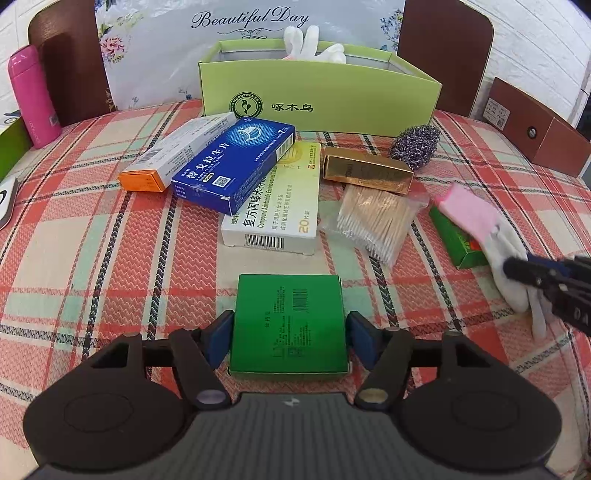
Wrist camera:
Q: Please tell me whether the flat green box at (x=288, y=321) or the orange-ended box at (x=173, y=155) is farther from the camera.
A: the orange-ended box
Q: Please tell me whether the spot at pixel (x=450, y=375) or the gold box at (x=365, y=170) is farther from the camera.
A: the gold box at (x=365, y=170)
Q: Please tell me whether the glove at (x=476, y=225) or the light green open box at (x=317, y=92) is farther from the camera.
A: the light green open box
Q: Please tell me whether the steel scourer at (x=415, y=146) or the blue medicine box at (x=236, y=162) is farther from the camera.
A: the steel scourer
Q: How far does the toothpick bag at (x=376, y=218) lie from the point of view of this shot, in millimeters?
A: approximately 207mm
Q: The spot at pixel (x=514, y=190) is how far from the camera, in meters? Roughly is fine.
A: approximately 0.29m
